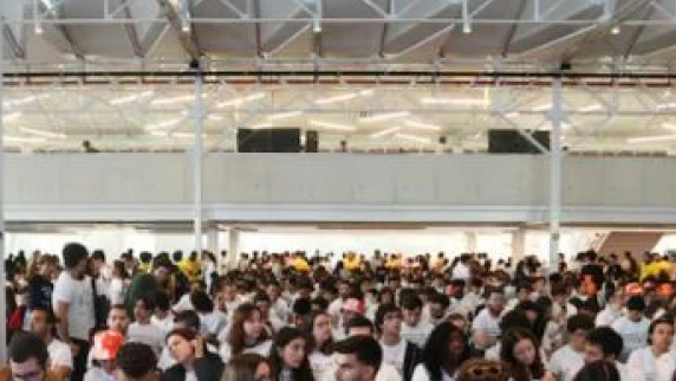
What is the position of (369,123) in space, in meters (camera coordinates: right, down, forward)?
(1.00, -2.15, 28.89)

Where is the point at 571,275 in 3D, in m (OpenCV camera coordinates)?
(4.28, 1.58, 16.10)

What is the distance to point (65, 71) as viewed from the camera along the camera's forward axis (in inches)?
772

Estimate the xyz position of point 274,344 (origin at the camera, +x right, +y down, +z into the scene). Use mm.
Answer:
(-459, 1117, 6172)

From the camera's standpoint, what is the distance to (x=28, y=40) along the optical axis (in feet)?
61.2

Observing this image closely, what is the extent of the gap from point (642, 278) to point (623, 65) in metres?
5.68

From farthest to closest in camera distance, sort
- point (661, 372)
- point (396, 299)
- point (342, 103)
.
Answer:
point (342, 103)
point (396, 299)
point (661, 372)

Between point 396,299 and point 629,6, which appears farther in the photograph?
point 629,6

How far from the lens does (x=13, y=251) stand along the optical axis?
27.1m

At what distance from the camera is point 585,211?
71.2 ft

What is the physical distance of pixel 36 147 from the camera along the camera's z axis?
1150 inches

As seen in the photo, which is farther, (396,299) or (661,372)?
(396,299)

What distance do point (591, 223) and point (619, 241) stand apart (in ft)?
26.5

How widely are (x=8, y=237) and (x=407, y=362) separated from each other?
21.9 metres

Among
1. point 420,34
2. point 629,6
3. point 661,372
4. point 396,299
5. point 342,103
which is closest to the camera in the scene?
point 661,372

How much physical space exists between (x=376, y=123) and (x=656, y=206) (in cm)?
998

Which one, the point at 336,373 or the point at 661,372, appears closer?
the point at 336,373

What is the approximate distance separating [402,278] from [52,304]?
8.05m

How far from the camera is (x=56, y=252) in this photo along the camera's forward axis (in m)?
28.4

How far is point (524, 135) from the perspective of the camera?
20.4 m

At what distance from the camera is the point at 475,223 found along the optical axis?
70.8 ft

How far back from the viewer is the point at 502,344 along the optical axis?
6.35m

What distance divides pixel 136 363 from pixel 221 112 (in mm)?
19878
